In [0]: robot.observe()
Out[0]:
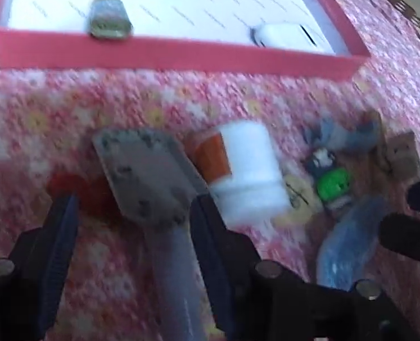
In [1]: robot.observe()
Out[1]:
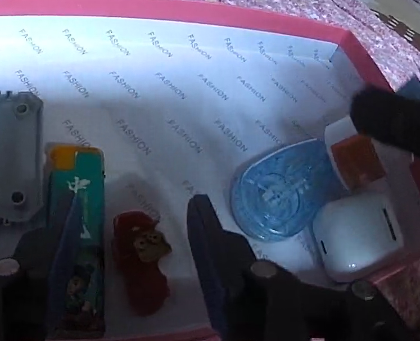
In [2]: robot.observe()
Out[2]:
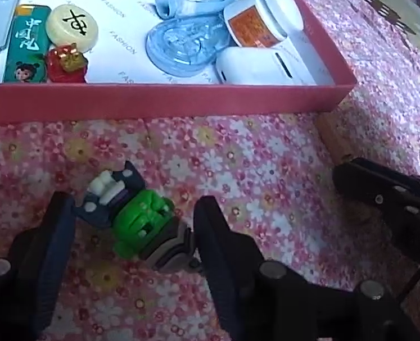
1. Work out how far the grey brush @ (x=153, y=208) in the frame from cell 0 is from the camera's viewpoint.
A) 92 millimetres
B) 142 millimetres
B
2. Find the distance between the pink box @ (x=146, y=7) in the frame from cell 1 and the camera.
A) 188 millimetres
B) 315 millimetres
A
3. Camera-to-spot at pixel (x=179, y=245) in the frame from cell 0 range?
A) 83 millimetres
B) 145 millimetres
B
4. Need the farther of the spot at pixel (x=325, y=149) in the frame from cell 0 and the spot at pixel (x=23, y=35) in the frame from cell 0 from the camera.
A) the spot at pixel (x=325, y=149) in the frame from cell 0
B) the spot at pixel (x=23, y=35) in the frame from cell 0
A
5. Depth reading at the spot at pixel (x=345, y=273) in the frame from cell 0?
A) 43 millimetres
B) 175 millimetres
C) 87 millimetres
B
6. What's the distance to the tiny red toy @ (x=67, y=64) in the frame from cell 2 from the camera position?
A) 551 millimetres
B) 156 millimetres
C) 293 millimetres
B
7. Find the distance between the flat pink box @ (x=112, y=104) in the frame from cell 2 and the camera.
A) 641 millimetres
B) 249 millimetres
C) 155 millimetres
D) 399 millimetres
C
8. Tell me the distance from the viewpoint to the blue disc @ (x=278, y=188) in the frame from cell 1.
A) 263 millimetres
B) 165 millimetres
B
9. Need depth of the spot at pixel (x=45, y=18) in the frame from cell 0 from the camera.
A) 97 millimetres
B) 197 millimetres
B
